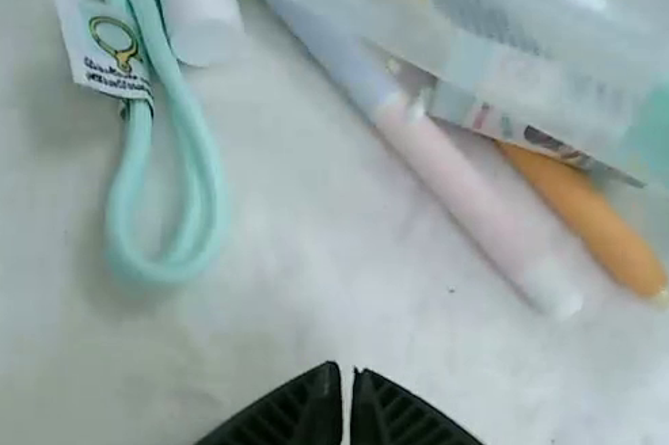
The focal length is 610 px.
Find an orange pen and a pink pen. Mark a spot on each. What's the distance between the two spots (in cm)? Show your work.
Orange pen: pixel (585, 223), depth ≈ 15.9 cm
Pink pen: pixel (463, 194), depth ≈ 15.5 cm
Difference in the image plane ≈ 3.3 cm
Depth difference = 15.9 - 15.5 = 0.4 cm
Total distance = √(difference in the image plane² + depth difference²) = √(3.3² + 0.4²) = 3.3 cm
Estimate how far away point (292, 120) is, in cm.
16.3
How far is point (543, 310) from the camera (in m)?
0.156
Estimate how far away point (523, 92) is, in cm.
14.7
